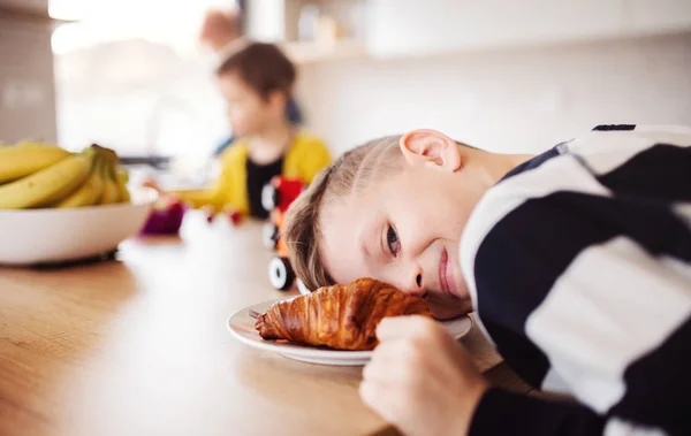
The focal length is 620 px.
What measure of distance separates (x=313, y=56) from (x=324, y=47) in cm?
10

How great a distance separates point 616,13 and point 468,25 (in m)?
0.58

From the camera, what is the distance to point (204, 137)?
3922 millimetres

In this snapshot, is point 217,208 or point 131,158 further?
point 131,158

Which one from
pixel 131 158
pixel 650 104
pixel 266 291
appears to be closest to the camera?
pixel 266 291

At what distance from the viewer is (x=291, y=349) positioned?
52cm

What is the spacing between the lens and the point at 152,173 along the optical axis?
3096 mm

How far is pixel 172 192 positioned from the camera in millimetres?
1970

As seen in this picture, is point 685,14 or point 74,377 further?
point 685,14

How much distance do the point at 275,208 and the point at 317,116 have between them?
2436 mm

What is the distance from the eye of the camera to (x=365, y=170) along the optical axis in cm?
74

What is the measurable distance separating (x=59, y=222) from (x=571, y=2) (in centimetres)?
194

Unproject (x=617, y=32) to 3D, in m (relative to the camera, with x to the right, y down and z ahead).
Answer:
(0.97, -0.66, 2.18)

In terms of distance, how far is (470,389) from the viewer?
47cm

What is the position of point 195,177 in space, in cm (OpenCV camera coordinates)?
(-77, -21, 316)

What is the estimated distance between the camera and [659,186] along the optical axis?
476mm

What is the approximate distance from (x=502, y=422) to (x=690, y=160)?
0.86ft

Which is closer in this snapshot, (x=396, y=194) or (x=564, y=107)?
(x=396, y=194)

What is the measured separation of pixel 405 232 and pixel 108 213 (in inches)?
22.0

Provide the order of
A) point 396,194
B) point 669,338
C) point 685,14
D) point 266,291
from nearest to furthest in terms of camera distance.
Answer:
1. point 669,338
2. point 396,194
3. point 266,291
4. point 685,14

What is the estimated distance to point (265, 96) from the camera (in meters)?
2.47

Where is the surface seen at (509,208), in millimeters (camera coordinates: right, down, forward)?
(130, -7, 490)

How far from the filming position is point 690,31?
7.66ft
